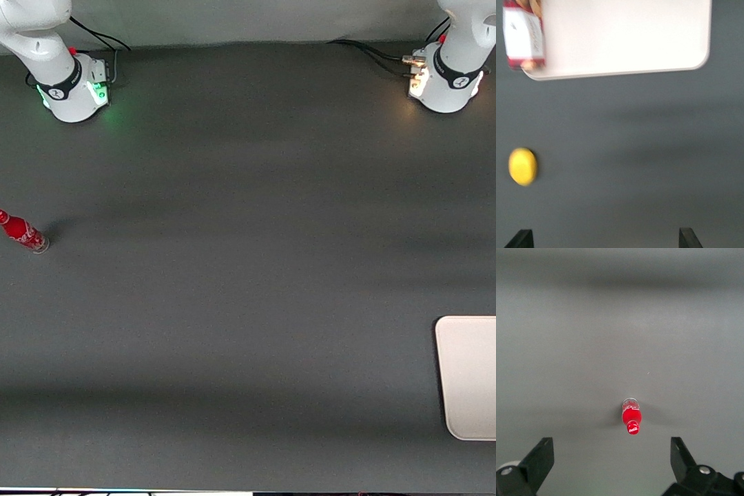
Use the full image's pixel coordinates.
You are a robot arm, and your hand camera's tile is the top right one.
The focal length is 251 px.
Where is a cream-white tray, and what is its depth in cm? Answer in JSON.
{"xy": [628, 30], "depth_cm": 49.0}
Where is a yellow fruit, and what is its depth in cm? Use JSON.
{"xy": [522, 167], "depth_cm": 54.5}
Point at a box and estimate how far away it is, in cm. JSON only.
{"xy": [524, 35], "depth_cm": 44.5}
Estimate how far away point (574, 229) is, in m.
0.622
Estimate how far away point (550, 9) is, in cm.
47.6
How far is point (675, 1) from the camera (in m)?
0.474
